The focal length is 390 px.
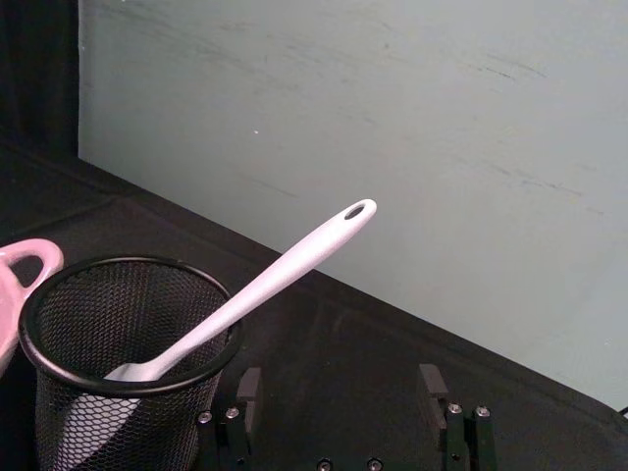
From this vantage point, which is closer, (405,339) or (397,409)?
(397,409)

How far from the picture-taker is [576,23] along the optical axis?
532mm

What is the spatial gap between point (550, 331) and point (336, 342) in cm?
54.8

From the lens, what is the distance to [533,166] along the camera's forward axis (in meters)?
0.611

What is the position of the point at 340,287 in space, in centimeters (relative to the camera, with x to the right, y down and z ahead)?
(2.9, 5.7, 42.1)

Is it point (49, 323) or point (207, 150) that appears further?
point (207, 150)

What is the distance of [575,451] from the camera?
324mm

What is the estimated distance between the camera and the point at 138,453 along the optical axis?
158 mm

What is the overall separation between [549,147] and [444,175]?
0.528 feet

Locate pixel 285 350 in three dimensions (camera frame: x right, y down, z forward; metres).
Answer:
(-0.024, 0.097, 0.327)

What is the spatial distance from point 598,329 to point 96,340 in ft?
2.566

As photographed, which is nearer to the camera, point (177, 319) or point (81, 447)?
point (81, 447)

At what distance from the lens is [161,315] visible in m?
0.217

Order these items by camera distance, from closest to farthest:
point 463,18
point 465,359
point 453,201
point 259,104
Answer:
1. point 465,359
2. point 463,18
3. point 453,201
4. point 259,104

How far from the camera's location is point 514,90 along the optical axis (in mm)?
582

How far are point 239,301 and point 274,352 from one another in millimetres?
177

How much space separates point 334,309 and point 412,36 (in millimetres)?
456

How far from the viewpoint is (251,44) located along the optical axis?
2.215 feet

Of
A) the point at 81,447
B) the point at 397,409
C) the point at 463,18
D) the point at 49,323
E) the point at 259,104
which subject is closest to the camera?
the point at 81,447

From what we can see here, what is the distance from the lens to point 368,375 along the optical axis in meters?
0.330

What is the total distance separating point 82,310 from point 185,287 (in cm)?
5.1

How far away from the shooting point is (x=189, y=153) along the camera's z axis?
792mm

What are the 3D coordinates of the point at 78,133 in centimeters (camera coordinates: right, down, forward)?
(-51.5, -22.3, 83.8)
